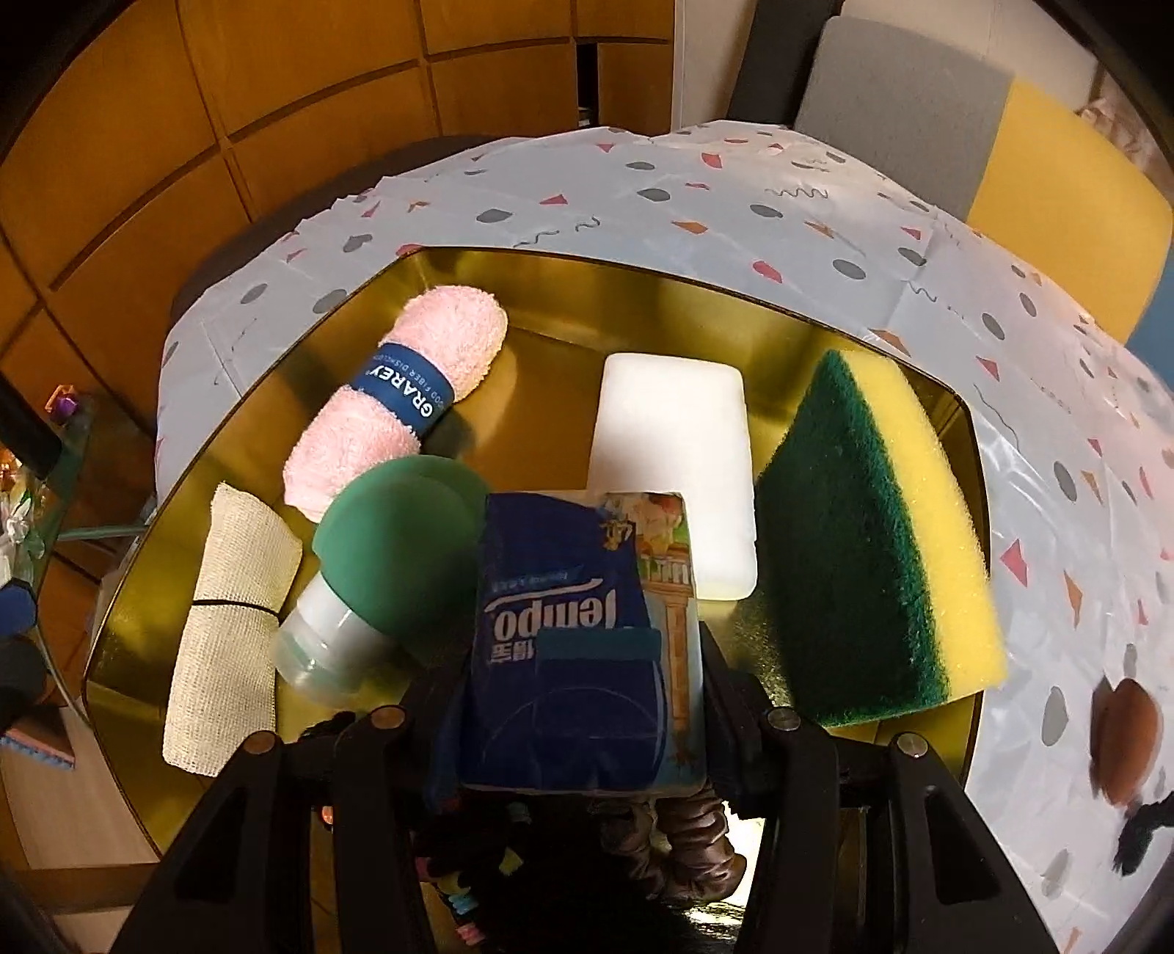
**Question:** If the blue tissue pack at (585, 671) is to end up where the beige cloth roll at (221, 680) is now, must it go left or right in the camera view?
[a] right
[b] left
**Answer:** [b]

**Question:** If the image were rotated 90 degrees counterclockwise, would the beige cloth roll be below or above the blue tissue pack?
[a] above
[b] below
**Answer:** [b]

